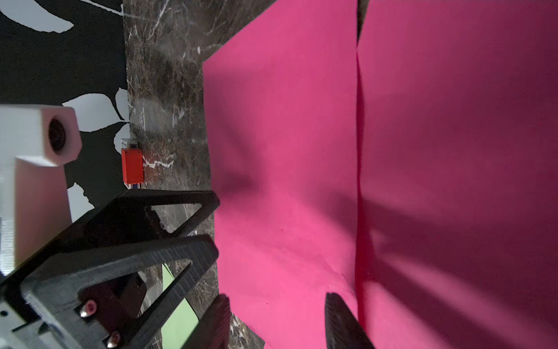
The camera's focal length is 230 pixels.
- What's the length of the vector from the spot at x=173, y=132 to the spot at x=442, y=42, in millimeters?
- 271 mm
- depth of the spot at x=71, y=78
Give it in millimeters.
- 433 mm
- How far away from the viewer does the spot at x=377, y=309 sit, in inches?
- 4.0 in
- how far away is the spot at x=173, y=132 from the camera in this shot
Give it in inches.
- 10.8 in
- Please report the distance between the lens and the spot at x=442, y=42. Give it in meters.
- 0.076 m
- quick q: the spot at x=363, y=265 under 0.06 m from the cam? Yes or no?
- no
